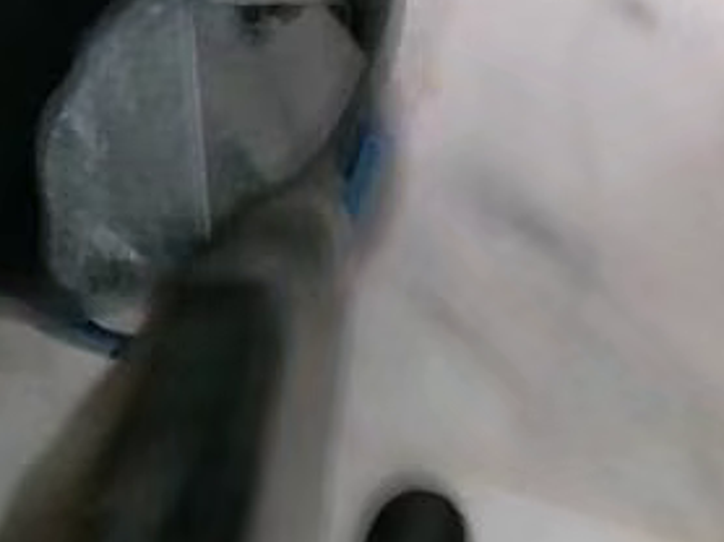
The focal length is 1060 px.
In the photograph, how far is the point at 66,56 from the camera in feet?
2.100

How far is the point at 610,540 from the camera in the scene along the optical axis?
0.650m

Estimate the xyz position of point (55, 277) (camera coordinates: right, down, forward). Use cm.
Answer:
(-14.9, 0.2, 53.2)

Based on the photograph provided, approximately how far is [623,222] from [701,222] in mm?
50

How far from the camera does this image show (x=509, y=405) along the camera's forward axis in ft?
2.190

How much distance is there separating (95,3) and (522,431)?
14.63 inches

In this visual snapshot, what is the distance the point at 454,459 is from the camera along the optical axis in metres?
0.669

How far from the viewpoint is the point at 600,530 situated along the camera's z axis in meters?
0.652

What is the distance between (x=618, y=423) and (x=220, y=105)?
0.313 metres

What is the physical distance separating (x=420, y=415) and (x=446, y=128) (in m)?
0.185

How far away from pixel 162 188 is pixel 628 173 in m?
0.294

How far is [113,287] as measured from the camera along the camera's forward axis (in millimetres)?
557

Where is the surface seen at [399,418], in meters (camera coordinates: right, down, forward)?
(0.025, 0.091, 0.677)

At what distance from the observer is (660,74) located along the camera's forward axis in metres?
0.677

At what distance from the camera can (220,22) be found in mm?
638

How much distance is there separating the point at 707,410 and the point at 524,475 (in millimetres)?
120

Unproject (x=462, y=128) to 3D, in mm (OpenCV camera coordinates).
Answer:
(66, -95, 688)

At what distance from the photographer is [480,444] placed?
668 millimetres
